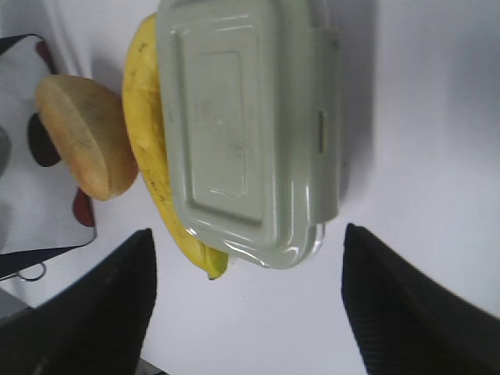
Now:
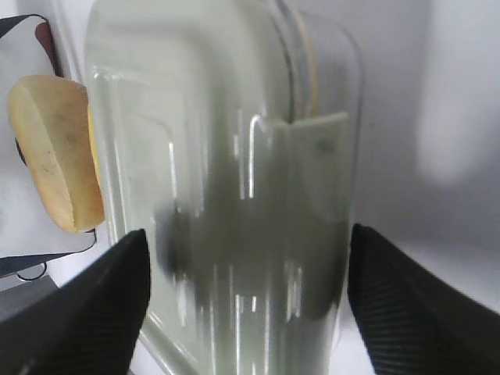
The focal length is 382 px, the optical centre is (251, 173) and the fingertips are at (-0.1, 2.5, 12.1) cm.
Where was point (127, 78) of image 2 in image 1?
[203, 27]
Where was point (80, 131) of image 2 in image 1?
[107, 114]
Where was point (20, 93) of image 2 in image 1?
[49, 87]
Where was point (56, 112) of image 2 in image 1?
[85, 100]
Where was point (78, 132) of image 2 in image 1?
[105, 114]
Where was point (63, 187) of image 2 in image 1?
[99, 157]
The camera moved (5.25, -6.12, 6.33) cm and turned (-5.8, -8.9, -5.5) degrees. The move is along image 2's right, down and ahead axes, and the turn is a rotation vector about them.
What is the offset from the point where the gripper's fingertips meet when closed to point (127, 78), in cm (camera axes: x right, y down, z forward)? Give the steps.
Same point in image 1: (203, 27)
Lens distortion: small
Without the rotation = (203, 27) rotated by (5.8, 8.9, 5.5) degrees = (278, -20)
Disparity in x = 278 - 127 = 151 px
Pixels from centre = 278 - 251 = 27 px
Depth = (focal length * move right - pixels from centre * move ahead) / disparity = (382 * 5.25 - 27 * 6.33) / 151 = (2005.5 - 170.91) / 151 = 1834.59 / 151 = 12.1 cm
Right of the camera = (x - centre x) * depth / focal length = (127 - 251) * 12.1 / 382 = -3.9 cm
Down from the camera = (y - centre y) * depth / focal length = (78 - 173) * 12.1 / 382 = -3.0 cm
Offset = (right, down, depth) - fingertips = (-3.9, -3.0, 12.1) - (-0.1, 2.5, 12.1) = (-3.8, -5.5, 0.0) cm
Between the fingers? no
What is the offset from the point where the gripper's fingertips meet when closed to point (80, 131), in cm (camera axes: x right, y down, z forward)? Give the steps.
Same point in image 1: (107, 114)
Lens distortion: small
Without the rotation = (107, 114) rotated by (5.8, 8.9, 5.5) degrees = (177, 67)
Disparity in x = 177 - 80 = 97 px
Pixels from centre = 177 - 251 = -74 px
Depth = (focal length * move right - pixels from centre * move ahead) / disparity = (382 * 5.25 - (-74) * 6.33) / 97 = (2005.5 - (-468.42)) / 97 = 2473.92 / 97 = 25.5 cm
Right of the camera: about -11.3 cm
Down from the camera: about -2.8 cm
Offset = (right, down, depth) - fingertips = (-11.3, -2.8, 25.5) - (-0.1, 2.5, 12.1) = (-11.2, -5.3, 13.4) cm
Between the fingers? no
